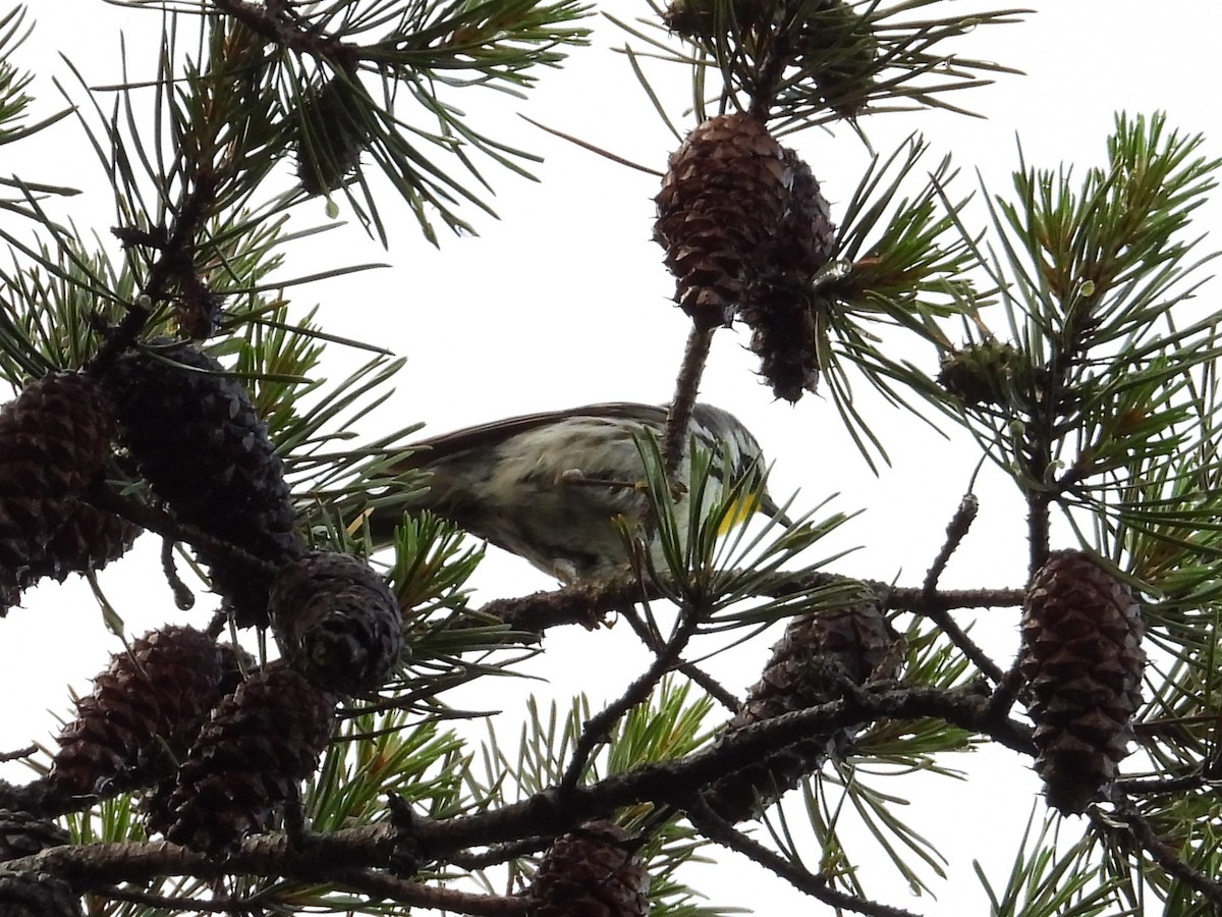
**Longest side of the pine cone at (209, 465) — how long, in inches? Digits only.**
2.3

**How far is the pine cone at (209, 465) from where the picture was taken, in inches? Digits only.**
16.2

